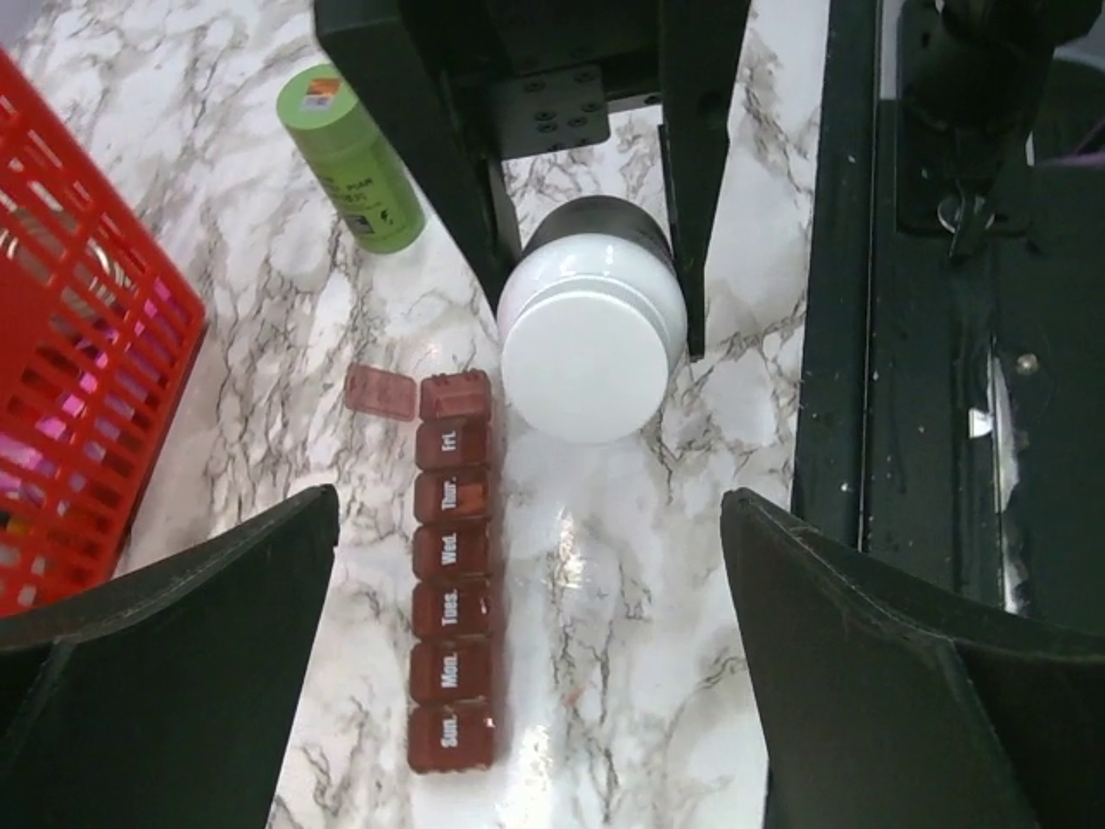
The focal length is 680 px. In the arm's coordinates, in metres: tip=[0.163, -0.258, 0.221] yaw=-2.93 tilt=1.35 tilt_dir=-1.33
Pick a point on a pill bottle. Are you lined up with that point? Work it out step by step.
Pill bottle: at (593, 310)
Going straight down, the gripper lands at: (614, 649)
Error right in the picture: about 0.017 m (as if seen from straight overhead; perspective puts the point's pixel left of the landing spot)
Error up in the picture: about 0.038 m
Picture right, in the arm's axes = (cos(yaw), sin(yaw)) = (cos(-2.93), sin(-2.93)) = (-0.978, -0.210)
Picture up, in the arm's axes = (-sin(yaw), cos(yaw)) = (0.210, -0.978)
Move = error right * picture right + error up * picture up = 0.017 * (-0.978, -0.210) + 0.038 * (0.210, -0.978) = (-0.009, -0.041) m
Target = tip + move = (0.163, -0.258) + (-0.009, -0.041) = (0.154, -0.299) m
Distance to move = sqrt((-0.009)^2 + (-0.041)^2) = 0.042 m
Lined up (within 0.02 m)? 0.042 >= 0.02, so no
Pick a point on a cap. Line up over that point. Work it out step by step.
Cap: at (320, 111)
Going straight down, the gripper lands at: (614, 649)
Error right in the picture: about -0.134 m
Error up in the picture: about 0.259 m
Picture right, in the arm's axes = (cos(yaw), sin(yaw)) = (cos(-2.93), sin(-2.93)) = (-0.978, -0.210)
Picture up, in the arm's axes = (-sin(yaw), cos(yaw)) = (0.210, -0.978)
Move = error right * picture right + error up * picture up = -0.134 * (-0.978, -0.210) + 0.259 * (0.210, -0.978) = (0.185, -0.225) m
Target = tip + move = (0.163, -0.258) + (0.185, -0.225) = (0.348, -0.483) m
Distance to move = sqrt(0.185^2 + (-0.225)^2) = 0.291 m
Lined up to begin with (within 0.02 m)? 0.291 >= 0.02, so no
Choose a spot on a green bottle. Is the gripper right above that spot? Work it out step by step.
Green bottle: at (339, 139)
Going straight down, the gripper lands at: (614, 649)
Error right in the picture: about -0.126 m
Error up in the picture: about 0.249 m
Picture right, in the arm's axes = (cos(yaw), sin(yaw)) = (cos(-2.93), sin(-2.93)) = (-0.978, -0.210)
Picture up, in the arm's axes = (-sin(yaw), cos(yaw)) = (0.210, -0.978)
Move = error right * picture right + error up * picture up = -0.126 * (-0.978, -0.210) + 0.249 * (0.210, -0.978) = (0.176, -0.217) m
Target = tip + move = (0.163, -0.258) + (0.176, -0.217) = (0.339, -0.475) m
Distance to move = sqrt(0.176^2 + (-0.217)^2) = 0.279 m
Lined up (within 0.02 m)? 0.279 >= 0.02, so no
